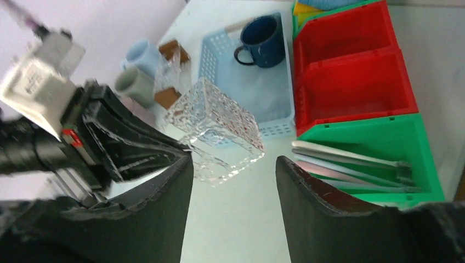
700 mm forward along the gripper axis — would that still leave it short of the tray @ x=257, y=86? Answer yes or no.
no
From the wrist camera view, how far is the dark blue mug from the fingertips?
412 mm
Does the tray @ x=257, y=86 appear on the right-hand side relative to the gripper? Answer yes or no.
yes
